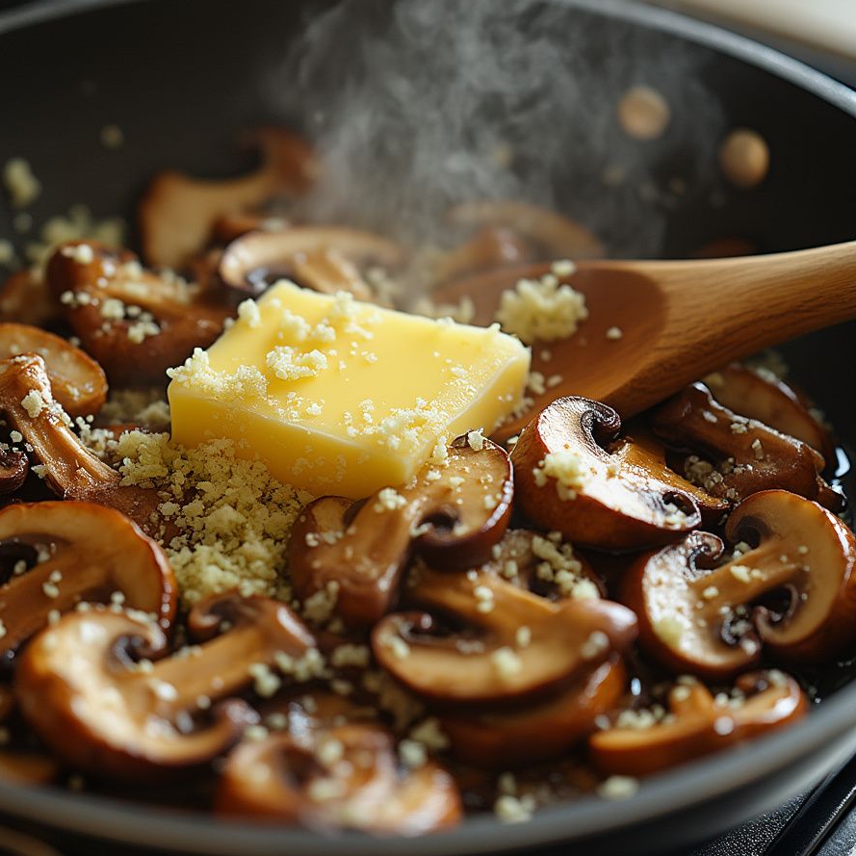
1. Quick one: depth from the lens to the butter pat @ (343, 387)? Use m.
The butter pat @ (343, 387) sits about 0.276 metres away.
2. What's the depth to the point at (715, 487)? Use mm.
About 278 millimetres.
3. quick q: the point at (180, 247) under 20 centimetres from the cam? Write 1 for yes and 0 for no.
0
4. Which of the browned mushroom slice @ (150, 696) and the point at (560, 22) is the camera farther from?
It would be the point at (560, 22).
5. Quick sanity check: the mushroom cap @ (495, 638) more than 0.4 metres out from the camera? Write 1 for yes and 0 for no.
0
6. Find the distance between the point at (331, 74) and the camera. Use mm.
Roughly 364 millimetres from the viewpoint.
